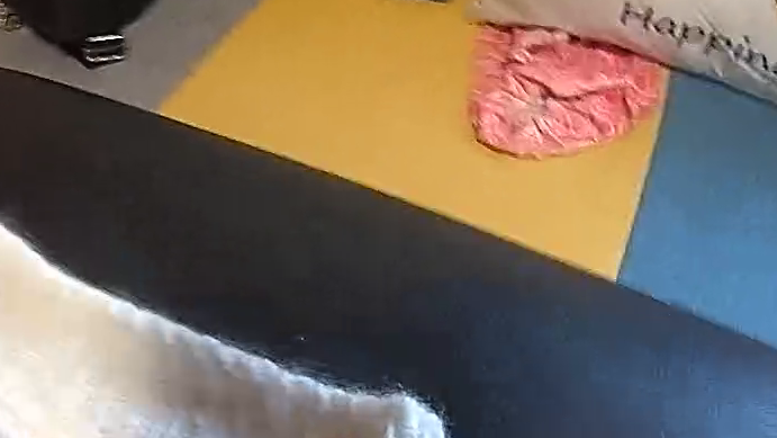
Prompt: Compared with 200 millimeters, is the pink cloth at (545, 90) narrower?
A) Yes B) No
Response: A

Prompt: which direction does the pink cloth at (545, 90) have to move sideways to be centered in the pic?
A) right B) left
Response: B

